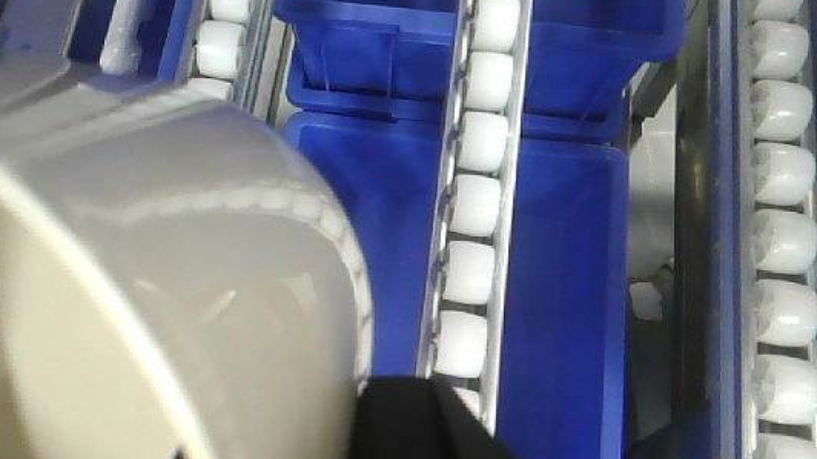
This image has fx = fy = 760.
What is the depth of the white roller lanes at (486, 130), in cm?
38.0
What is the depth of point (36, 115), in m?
0.08
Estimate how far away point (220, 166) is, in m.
0.09
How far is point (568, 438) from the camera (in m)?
0.73
